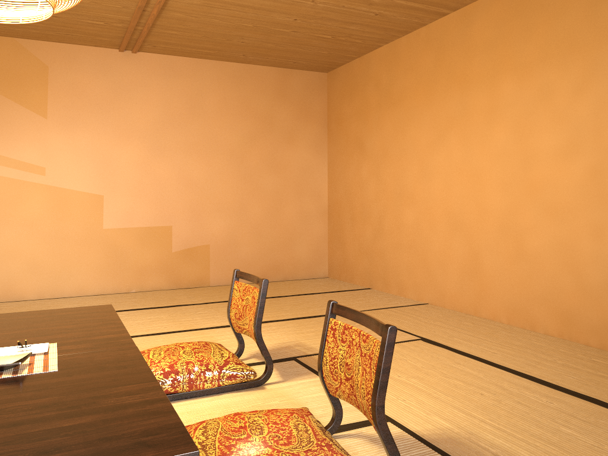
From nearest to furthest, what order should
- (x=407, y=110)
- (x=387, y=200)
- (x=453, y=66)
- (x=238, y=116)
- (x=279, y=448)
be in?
(x=279, y=448), (x=453, y=66), (x=407, y=110), (x=387, y=200), (x=238, y=116)

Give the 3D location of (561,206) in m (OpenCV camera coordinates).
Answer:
(1.72, -0.21, 3.51)

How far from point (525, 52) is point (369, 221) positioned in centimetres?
239

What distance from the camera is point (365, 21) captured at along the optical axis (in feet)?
15.1

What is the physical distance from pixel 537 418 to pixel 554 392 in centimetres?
38

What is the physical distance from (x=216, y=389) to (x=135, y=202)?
3.43 metres

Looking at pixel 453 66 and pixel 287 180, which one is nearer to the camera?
pixel 453 66

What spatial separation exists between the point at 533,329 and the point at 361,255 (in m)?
2.35

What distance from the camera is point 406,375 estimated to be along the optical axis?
111 inches

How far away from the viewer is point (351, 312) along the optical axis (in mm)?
1914

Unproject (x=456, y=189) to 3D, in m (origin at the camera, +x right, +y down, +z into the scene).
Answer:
(1.28, -0.41, 4.42)

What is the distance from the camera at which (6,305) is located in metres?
4.88

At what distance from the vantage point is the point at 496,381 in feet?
8.91

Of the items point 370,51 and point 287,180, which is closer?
point 370,51

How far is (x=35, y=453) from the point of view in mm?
1205

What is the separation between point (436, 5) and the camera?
13.8 feet

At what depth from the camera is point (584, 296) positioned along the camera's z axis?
338 cm

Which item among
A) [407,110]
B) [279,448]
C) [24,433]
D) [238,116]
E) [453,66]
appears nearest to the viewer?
[24,433]

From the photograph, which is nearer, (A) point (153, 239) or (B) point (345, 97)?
(A) point (153, 239)

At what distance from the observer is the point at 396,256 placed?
206 inches

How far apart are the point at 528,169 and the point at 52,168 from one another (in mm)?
4305

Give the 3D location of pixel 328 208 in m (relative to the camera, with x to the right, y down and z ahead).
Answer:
(0.30, -0.37, 6.48)

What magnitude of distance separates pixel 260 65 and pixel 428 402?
4637mm
